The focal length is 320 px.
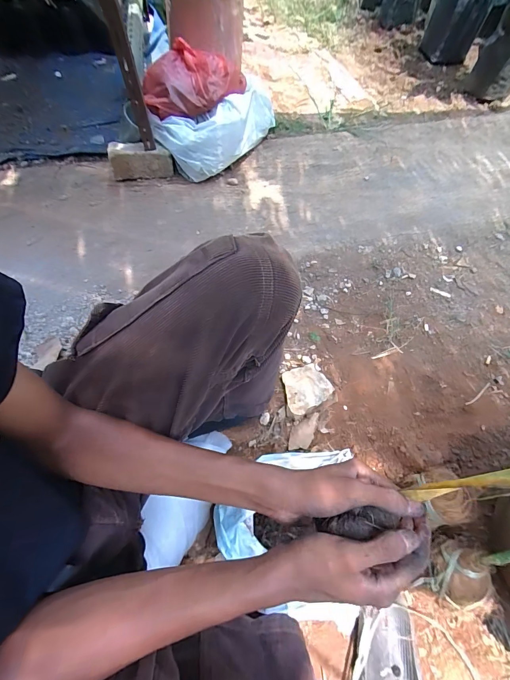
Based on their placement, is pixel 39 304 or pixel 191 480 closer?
pixel 191 480

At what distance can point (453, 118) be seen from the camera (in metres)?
1.485

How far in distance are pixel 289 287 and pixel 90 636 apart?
348mm

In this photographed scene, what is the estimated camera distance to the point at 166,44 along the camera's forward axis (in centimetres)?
151.5

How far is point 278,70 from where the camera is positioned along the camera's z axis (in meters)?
1.668

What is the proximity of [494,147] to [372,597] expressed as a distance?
1772 millimetres

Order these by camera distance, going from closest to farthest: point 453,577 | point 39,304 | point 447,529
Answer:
point 453,577 < point 447,529 < point 39,304

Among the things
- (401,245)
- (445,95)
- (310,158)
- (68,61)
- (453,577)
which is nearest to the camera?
(453,577)

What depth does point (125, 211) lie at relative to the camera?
3.406 feet

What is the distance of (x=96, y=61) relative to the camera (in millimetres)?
1407

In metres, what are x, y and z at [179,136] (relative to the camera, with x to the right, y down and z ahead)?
(-0.242, -0.656, 1.017)

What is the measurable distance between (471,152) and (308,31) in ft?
4.725

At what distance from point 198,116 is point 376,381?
0.991m

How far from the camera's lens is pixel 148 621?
0.888 feet

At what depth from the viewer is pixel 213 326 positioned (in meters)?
0.291

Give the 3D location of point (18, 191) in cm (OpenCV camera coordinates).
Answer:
(-80.7, -50.4, 107.4)

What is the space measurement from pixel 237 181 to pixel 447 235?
2.454 feet

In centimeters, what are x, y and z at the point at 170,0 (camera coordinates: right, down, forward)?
(-29.4, -117.9, 109.5)

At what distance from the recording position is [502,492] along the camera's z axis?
594 mm

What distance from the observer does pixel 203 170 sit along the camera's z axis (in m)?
1.076

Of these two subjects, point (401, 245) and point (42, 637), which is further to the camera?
point (401, 245)

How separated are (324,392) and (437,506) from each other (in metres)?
0.300

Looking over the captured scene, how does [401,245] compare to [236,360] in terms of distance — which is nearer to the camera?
[236,360]
